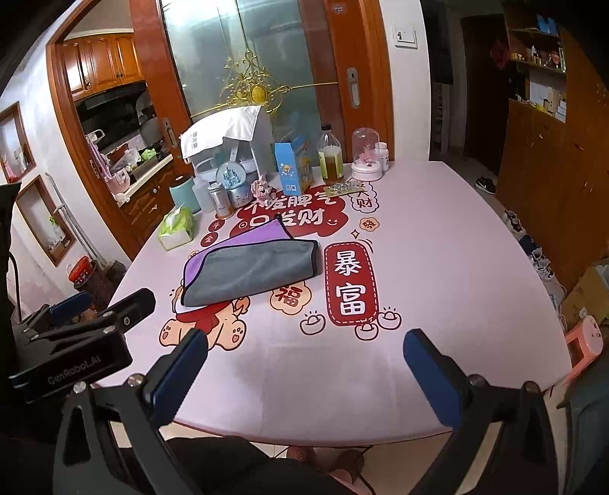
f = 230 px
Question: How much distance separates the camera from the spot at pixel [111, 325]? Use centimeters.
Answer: 8.9 cm

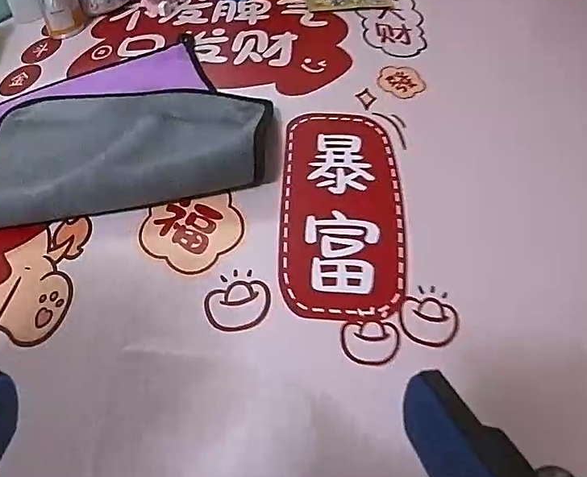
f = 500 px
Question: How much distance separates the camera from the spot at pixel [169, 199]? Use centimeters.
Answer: 38.2 cm

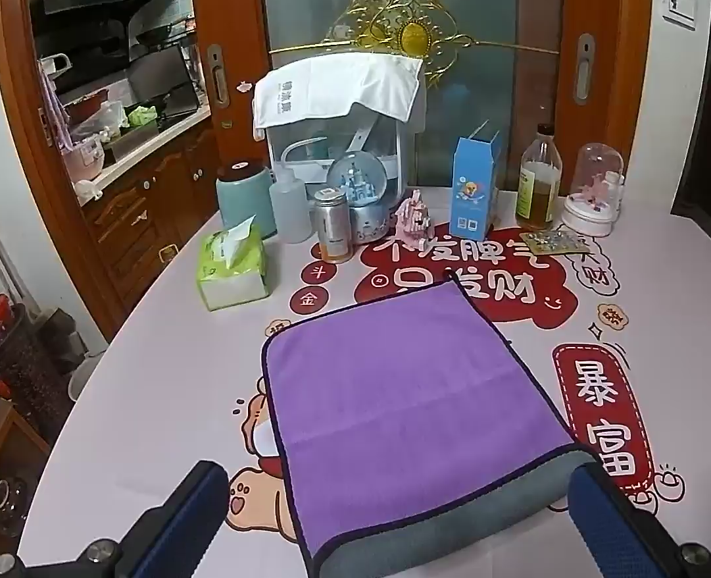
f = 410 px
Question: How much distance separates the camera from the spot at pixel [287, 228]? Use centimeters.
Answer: 70.1 cm

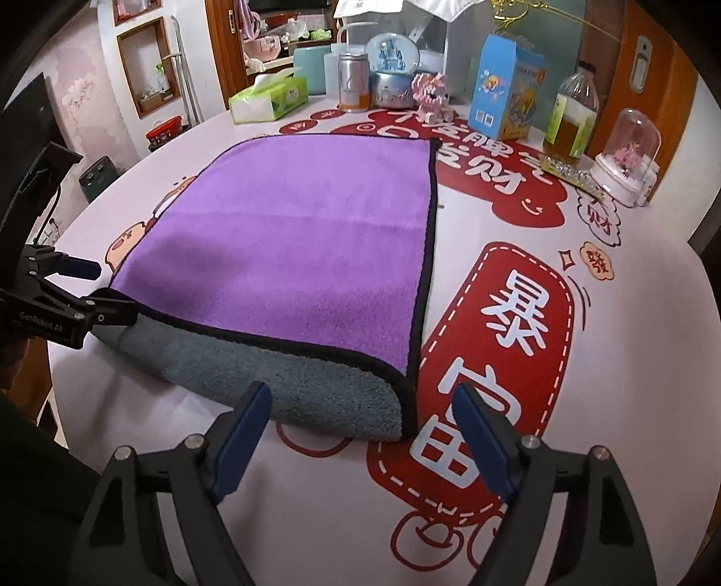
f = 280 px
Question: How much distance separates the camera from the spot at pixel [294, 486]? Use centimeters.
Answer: 12.2 cm

